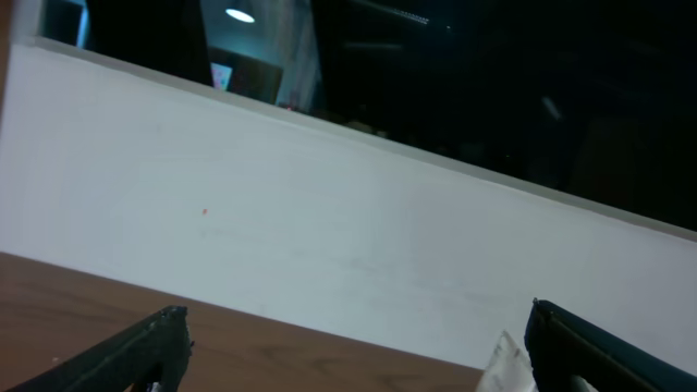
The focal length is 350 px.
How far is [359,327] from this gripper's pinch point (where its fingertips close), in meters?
0.611

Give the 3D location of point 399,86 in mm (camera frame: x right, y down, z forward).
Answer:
(86, -194, 624)

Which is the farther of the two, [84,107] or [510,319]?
[510,319]

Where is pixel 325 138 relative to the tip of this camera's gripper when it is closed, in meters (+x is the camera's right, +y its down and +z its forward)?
(-0.043, -0.134, 0.519)

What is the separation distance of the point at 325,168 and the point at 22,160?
0.514 metres

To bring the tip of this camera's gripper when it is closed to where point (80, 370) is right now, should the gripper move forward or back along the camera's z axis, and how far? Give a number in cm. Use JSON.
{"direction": "back", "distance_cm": 3.4}

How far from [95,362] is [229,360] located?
0.513 metres

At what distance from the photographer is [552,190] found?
66.4cm

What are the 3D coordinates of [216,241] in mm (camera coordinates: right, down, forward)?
(-240, 80, 631)

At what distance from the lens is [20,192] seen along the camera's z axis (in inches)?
23.74

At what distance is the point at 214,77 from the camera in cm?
60.3

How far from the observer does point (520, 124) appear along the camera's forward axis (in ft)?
2.120

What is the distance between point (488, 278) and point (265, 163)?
0.463m

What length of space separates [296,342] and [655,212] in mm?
730

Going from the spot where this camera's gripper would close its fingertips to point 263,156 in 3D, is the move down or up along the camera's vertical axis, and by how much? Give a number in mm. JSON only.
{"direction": "up", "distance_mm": 104}

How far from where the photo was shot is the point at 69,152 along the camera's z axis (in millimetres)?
596

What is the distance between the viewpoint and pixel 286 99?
617 mm

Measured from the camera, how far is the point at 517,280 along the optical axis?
2.198 feet

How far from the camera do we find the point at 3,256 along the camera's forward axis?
23.73 inches

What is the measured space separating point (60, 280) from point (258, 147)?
0.394 meters

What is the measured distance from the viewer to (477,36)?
0.618 m

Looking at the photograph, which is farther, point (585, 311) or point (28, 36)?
point (585, 311)

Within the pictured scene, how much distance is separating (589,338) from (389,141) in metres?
0.571

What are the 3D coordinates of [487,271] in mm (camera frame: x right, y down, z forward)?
(257, 141, 664)

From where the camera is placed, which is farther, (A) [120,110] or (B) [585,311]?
(B) [585,311]
